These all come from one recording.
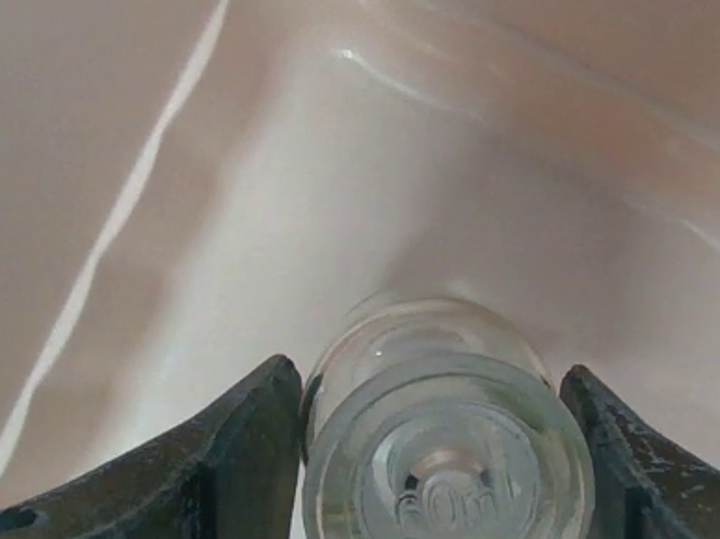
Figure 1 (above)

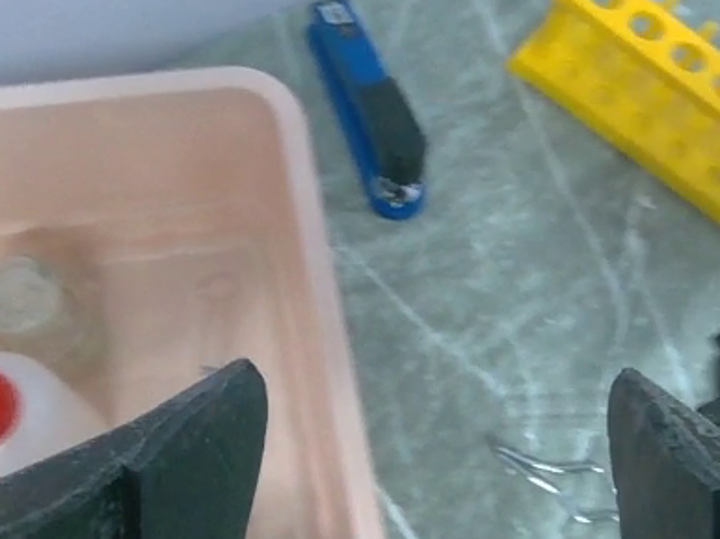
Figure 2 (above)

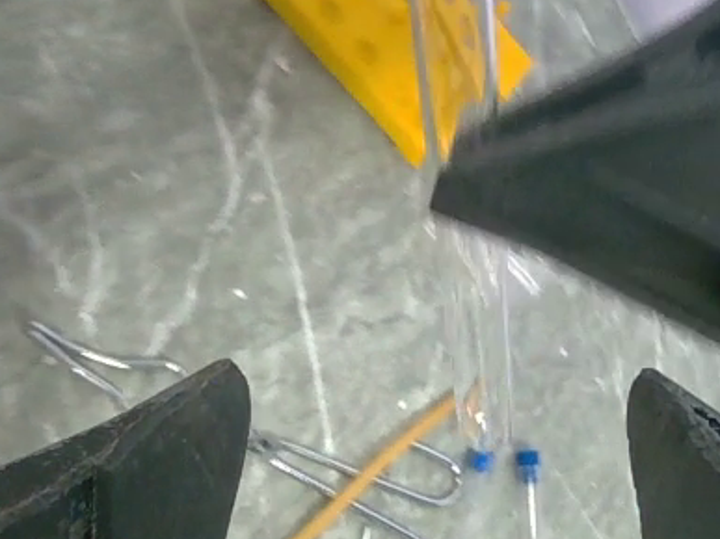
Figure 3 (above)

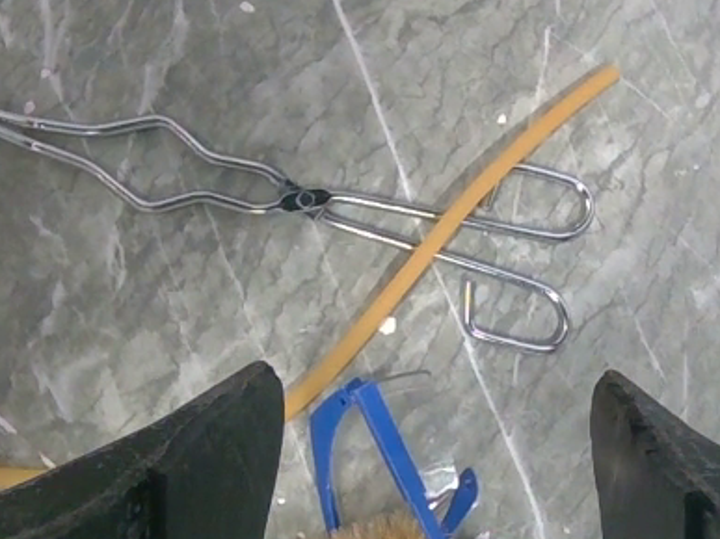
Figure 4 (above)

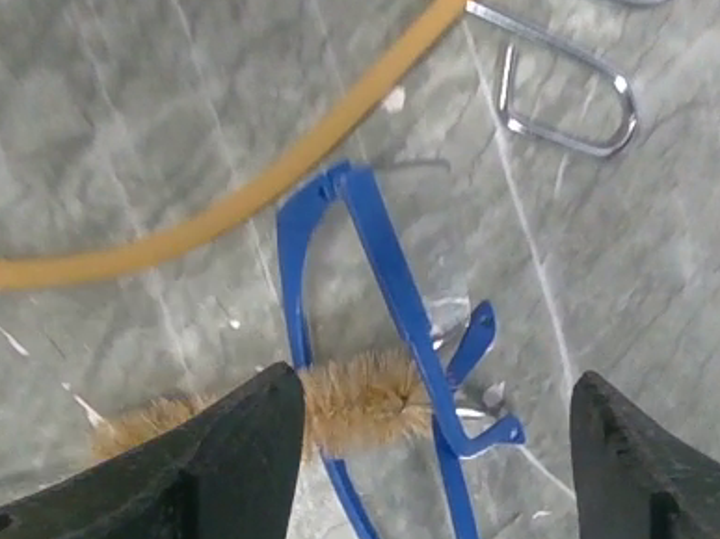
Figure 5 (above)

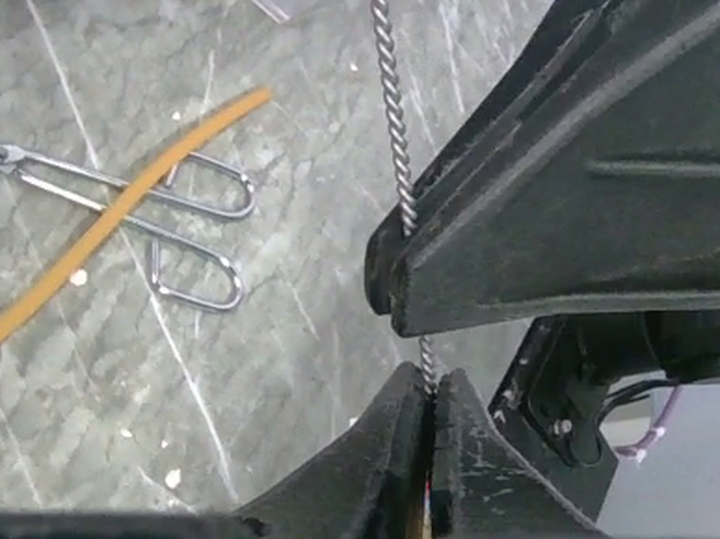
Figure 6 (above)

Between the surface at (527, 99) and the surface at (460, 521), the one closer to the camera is the surface at (460, 521).
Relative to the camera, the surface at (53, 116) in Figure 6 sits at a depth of 37 cm.
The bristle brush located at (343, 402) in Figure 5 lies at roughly 21 cm from the camera.
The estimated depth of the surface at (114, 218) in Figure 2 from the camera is 47 cm.
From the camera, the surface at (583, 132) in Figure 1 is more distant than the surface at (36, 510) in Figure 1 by 11 cm.
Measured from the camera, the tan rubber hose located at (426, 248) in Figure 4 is 31 cm away.
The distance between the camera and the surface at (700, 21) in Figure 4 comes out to 35 cm.
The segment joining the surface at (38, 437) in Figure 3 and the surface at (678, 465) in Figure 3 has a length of 31 cm.
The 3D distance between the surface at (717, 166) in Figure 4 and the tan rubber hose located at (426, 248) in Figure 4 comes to 15 cm.
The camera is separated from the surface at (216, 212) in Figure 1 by 21 cm.
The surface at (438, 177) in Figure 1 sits 21 cm from the camera.
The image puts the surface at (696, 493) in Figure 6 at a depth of 65 cm.
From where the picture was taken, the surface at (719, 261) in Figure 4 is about 35 cm away.
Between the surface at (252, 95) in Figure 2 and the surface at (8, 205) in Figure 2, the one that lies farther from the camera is the surface at (8, 205) in Figure 2.
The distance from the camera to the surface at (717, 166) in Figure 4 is 35 cm.
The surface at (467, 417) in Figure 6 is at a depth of 11 cm.
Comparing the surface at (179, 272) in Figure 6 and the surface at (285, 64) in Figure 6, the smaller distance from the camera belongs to the surface at (179, 272) in Figure 6.
